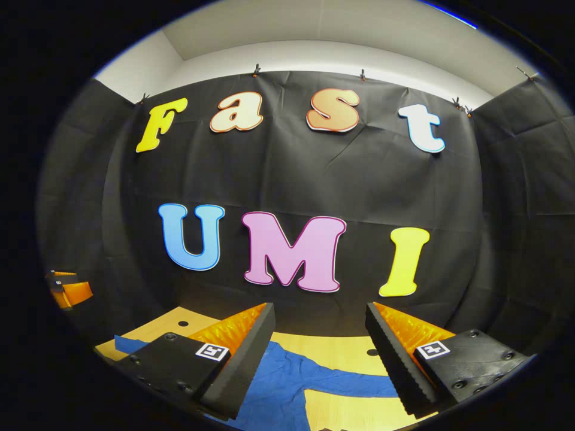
If I drew a straight line from point (227, 123) to the table located at (339, 347), how long would it be? Report lengths in metres.
Roughly 1.073 metres.
How far from the camera would you say the table located at (339, 347) is? Report lengths in metres.
Roughly 0.571 metres.
Tell me how far into the scene point (252, 243) sits, measured from the camera. Report lengths in metres.
Roughly 0.644 metres.
Please tell me the depth of point (241, 118) as seen from the camera. Report lengths in metres.
Roughly 0.606 metres.
Point (330, 108) — depth? Report lengths in metres.
Roughly 0.548 metres.
1 metre — is point (255, 149) closer than that to the camera? Return a boolean.
True
From this vantage point, how far off is point (309, 276)? Report lengths in metres.
Roughly 0.614 metres.
